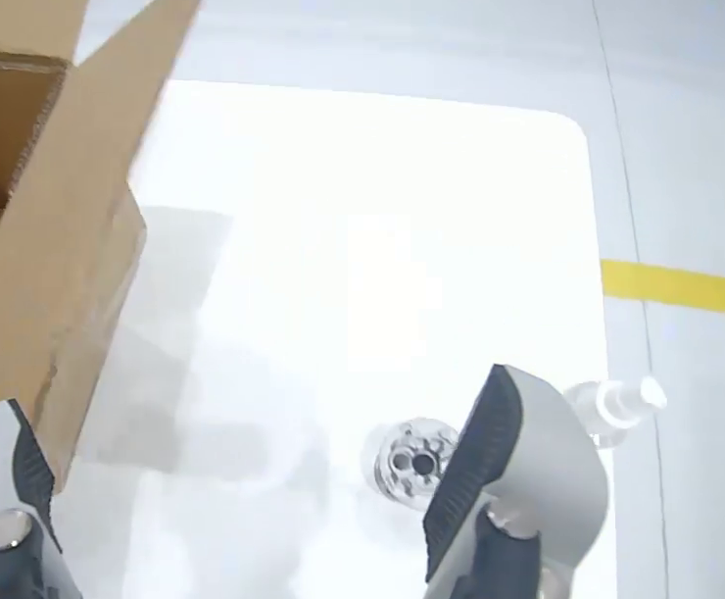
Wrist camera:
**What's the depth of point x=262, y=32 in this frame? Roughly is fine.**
1434 millimeters

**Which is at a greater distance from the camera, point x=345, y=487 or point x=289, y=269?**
point x=289, y=269

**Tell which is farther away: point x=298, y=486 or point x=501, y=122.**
point x=501, y=122

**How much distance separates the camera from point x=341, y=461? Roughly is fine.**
347 millimeters

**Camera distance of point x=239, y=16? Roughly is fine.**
1457 millimeters

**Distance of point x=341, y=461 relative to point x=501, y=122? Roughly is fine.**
357 millimeters

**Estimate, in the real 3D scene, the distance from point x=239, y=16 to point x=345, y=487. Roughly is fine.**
1527 millimeters

